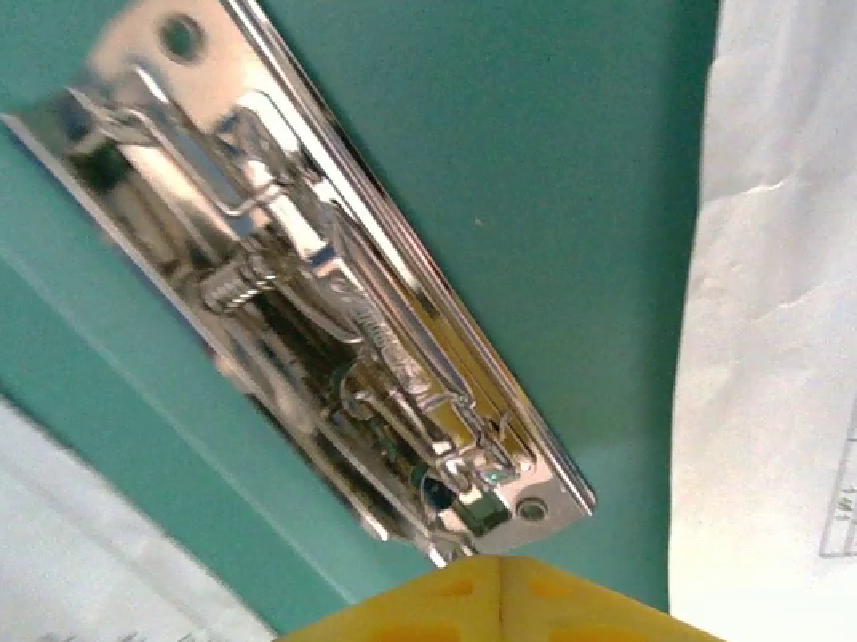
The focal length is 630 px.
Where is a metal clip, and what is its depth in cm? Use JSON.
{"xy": [195, 141], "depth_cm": 8.5}
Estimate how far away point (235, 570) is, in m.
0.124
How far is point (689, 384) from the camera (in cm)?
10.3
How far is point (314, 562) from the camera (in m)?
0.123
